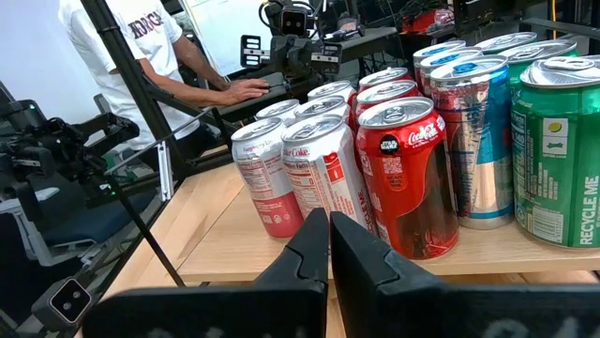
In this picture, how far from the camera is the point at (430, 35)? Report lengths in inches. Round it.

About 92in

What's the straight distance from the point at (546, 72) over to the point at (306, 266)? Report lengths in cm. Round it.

About 21cm

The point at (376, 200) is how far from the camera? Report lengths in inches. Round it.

About 9in

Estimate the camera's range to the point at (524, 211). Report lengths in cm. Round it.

About 23cm

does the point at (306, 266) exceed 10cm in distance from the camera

Nope

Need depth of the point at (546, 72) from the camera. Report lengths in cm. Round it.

About 19cm

